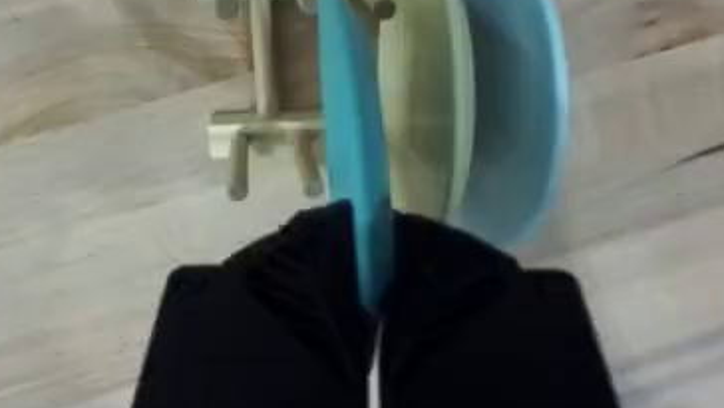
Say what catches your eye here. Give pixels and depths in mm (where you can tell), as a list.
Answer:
- dish rack (269, 64): 301 mm
- bright turquoise plate (357, 144)
- cream plate (422, 64)
- pale blue plate (520, 78): 224 mm

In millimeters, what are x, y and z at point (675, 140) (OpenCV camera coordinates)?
(153, -31, 354)

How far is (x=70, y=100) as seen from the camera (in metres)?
0.306

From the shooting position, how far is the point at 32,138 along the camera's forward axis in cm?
31.1

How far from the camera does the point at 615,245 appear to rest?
0.374 metres

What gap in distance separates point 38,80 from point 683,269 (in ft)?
1.076

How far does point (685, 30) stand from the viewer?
33.1 centimetres

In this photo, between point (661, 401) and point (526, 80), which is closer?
point (526, 80)

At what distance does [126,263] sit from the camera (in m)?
0.341

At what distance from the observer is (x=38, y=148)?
313 mm

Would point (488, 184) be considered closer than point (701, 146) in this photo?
Yes

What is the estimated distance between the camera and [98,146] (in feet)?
1.037

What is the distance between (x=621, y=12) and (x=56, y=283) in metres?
0.286

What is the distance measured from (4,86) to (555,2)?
23.7cm

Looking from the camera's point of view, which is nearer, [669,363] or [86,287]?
[86,287]

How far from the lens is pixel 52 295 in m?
0.343

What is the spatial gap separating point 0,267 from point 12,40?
106mm

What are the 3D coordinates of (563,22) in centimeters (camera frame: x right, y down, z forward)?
(9.0, -8.1, 32.2)
